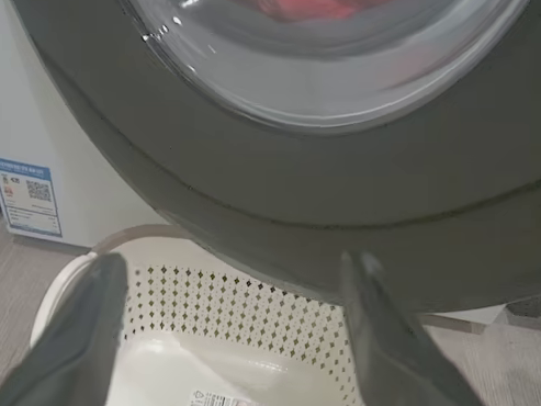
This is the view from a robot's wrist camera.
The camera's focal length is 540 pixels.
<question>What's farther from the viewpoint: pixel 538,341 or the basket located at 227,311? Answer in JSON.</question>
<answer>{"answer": "pixel 538,341"}</answer>
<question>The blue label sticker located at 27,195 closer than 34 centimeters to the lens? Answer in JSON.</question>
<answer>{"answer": false}</answer>
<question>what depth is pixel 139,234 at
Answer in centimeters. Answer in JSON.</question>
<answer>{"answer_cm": 53.9}</answer>
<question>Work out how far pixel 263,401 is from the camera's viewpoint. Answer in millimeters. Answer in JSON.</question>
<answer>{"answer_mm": 579}</answer>
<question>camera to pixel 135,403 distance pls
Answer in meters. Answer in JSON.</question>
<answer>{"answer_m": 0.560}</answer>
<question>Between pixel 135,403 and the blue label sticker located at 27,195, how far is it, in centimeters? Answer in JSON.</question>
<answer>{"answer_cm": 27.6}</answer>
